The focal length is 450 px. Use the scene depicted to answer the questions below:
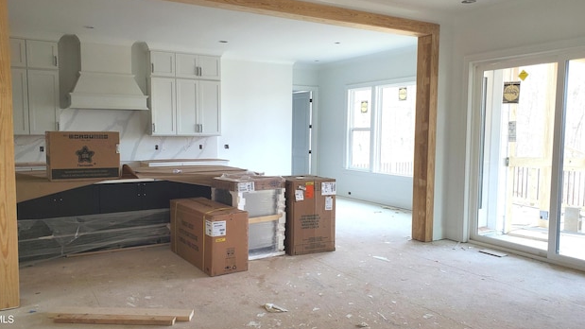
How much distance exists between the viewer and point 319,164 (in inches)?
372

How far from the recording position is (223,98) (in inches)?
313

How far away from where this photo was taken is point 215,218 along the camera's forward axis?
12.9 ft

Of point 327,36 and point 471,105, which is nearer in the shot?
point 471,105

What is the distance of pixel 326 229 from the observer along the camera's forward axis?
481cm

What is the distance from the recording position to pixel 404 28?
195 inches

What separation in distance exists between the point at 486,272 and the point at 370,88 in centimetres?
465

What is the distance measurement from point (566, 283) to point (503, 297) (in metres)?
0.77

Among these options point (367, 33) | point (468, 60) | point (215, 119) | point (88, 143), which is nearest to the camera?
point (88, 143)

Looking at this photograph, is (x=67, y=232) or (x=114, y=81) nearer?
(x=67, y=232)

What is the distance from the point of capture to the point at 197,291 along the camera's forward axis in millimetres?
3621

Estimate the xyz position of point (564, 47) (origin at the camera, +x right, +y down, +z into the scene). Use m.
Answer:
(2.56, -1.10, 4.21)

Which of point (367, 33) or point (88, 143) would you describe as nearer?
point (88, 143)

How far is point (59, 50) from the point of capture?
6470 mm

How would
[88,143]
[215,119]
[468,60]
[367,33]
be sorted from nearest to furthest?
[88,143] → [468,60] → [367,33] → [215,119]

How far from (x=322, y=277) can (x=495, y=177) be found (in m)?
2.53

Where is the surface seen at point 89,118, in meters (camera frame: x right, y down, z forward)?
(-3.08, -0.69, 6.74)

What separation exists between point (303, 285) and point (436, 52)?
313 cm

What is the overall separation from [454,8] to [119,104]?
15.3 ft

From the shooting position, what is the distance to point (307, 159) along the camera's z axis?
9.42m

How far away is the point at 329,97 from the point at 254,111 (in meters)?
1.68

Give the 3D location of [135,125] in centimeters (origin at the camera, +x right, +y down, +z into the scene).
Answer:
(-249, -62, 708)

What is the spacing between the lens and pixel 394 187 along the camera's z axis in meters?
7.65
